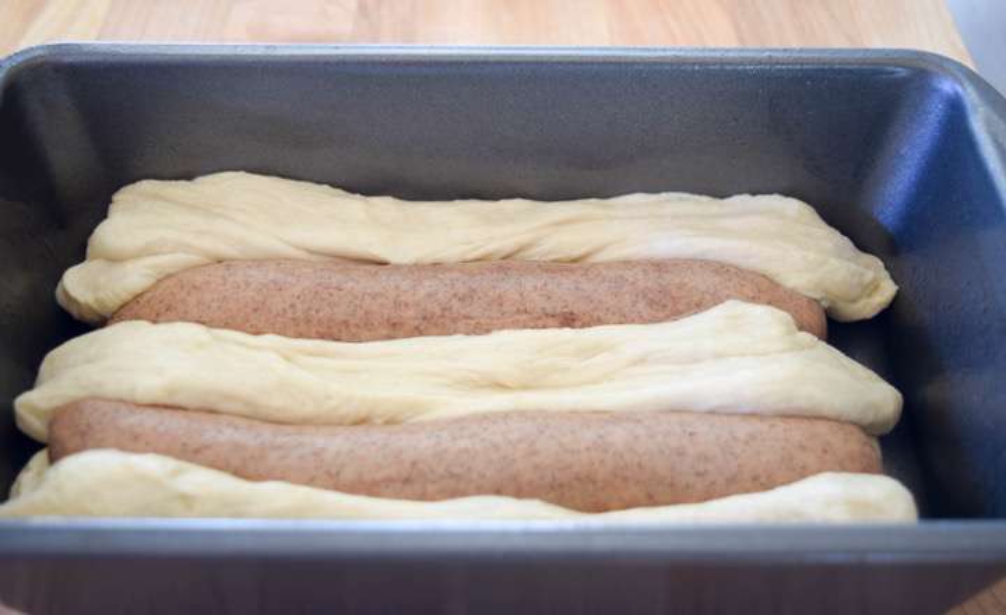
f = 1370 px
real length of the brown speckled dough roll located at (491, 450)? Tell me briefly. My estimate is 18.1 centimeters.
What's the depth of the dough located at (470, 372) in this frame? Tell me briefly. It's 31.9 centimeters away.
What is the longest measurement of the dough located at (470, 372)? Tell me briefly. I make the dough located at (470, 372) about 20.2 centimeters.
